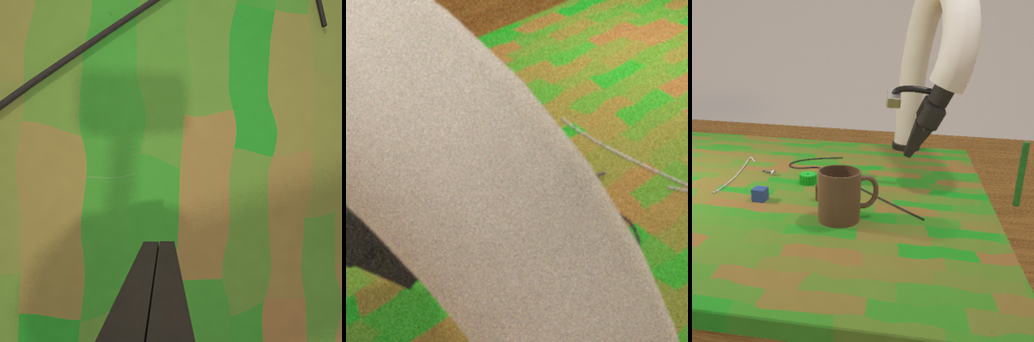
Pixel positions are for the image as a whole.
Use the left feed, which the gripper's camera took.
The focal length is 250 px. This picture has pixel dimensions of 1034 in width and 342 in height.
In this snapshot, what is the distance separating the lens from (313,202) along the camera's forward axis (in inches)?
8.83

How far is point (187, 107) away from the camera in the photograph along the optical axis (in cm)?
19.8

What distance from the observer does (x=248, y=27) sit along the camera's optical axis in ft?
0.696

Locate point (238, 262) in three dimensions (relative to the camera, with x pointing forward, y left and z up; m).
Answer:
(0.205, -0.055, -0.075)

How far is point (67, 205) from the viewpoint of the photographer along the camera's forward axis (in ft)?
0.575

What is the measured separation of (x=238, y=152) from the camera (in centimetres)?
20.8

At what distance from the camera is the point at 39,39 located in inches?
6.84

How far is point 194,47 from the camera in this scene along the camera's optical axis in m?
0.200

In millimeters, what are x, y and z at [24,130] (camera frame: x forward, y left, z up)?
(170, 97, 27)

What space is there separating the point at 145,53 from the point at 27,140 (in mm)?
105

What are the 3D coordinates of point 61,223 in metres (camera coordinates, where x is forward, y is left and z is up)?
(0.174, 0.075, -0.035)

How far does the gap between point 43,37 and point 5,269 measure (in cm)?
15.6

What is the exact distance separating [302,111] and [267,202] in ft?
0.289

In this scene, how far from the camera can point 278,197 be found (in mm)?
216

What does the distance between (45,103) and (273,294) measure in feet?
0.761

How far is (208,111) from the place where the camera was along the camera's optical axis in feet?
0.663
